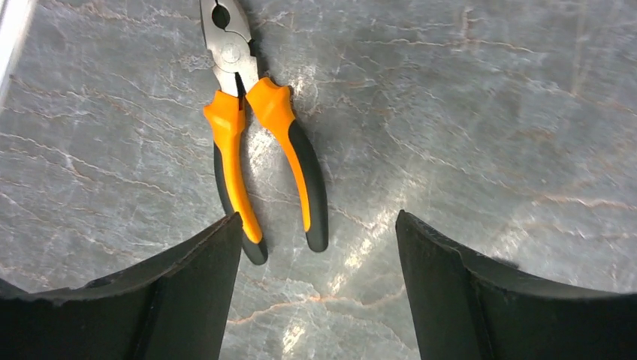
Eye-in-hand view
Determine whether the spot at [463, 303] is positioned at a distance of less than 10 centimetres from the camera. yep
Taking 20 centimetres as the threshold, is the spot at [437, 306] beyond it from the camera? nope
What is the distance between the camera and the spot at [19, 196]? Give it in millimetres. 213 millimetres
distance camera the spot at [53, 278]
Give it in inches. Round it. 9 inches
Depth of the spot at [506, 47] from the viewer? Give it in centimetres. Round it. 17 centimetres
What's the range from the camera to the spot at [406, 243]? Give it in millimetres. 133 millimetres
